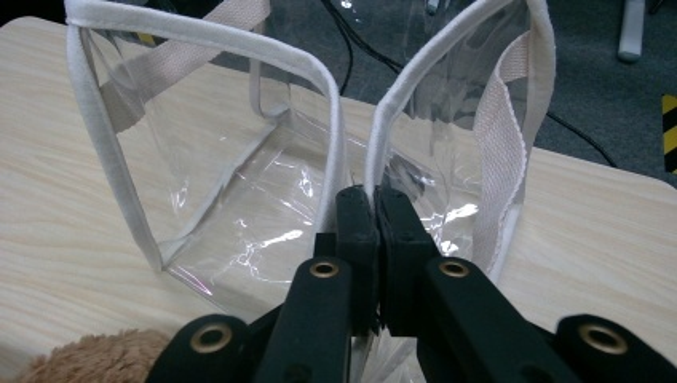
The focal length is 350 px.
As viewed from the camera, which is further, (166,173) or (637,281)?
(166,173)

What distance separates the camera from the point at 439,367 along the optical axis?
0.07 meters

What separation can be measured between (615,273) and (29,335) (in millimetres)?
462

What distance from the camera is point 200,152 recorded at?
34.8cm

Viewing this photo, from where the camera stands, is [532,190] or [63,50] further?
[63,50]

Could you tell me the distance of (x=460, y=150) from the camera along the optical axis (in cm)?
33.8

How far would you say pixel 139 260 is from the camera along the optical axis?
29.2cm

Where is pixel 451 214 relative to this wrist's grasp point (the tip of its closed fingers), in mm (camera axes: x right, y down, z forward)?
(91, 14, 194)

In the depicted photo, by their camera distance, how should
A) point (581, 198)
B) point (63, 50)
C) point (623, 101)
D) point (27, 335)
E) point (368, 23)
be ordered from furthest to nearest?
point (368, 23) → point (623, 101) → point (63, 50) → point (581, 198) → point (27, 335)

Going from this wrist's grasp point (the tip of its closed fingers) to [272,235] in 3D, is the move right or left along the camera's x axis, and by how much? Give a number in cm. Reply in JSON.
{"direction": "left", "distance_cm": 6.6}

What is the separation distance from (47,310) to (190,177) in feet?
0.50

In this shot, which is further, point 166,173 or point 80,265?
point 166,173

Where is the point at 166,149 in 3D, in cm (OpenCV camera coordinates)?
(-17.4, -4.3, 35.1)

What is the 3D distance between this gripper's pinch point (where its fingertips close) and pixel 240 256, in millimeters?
207

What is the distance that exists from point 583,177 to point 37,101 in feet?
1.90

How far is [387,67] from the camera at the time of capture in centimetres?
134.1

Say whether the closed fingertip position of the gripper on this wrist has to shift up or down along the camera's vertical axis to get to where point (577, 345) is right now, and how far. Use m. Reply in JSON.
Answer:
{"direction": "down", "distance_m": 0.018}

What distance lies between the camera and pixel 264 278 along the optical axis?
11.07 inches

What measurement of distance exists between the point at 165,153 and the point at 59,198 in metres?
0.10

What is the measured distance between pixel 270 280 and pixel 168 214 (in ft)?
0.38

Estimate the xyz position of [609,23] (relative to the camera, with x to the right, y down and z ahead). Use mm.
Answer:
(1114, -691, 1415)

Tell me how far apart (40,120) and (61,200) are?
0.12 meters

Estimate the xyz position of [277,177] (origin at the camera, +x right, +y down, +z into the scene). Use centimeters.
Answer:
(-5.8, -1.2, 32.9)

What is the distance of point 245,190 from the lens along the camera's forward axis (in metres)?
0.32

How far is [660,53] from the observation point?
1314 millimetres

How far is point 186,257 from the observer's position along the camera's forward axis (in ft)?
0.96

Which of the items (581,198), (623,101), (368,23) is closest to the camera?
(581,198)
